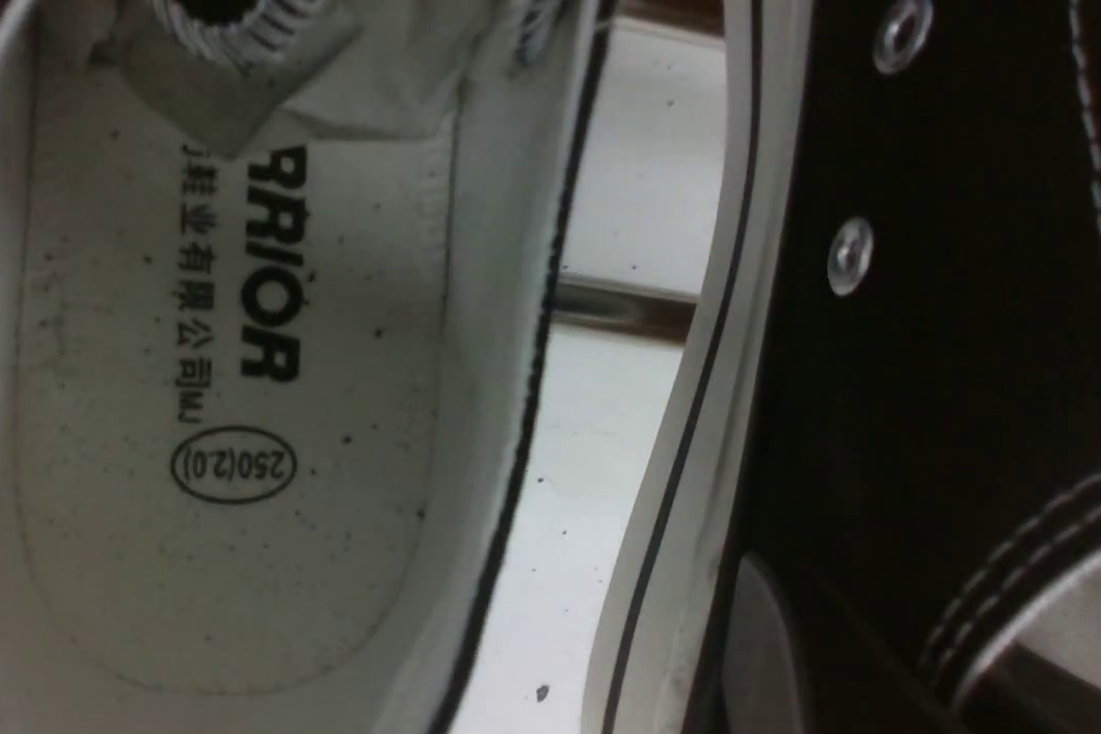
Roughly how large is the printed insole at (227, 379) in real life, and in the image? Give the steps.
Physical size ~ 7.4 cm
Endpoints: (207, 694), (241, 161)
Apparent size = sqrt((241 - 207)**2 + (694 - 161)**2) = 534 px
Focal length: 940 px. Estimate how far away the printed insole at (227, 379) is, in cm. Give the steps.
Depth = focal length * physical size / apparent size = 940 * 7.4 / 534 = 13.0 cm
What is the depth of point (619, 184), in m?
0.249
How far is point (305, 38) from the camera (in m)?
0.127
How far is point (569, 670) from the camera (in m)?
0.238
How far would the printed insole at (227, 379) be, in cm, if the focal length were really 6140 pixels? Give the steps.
Depth = focal length * physical size / apparent size = 6140 * 7.4 / 534 = 85.1 cm
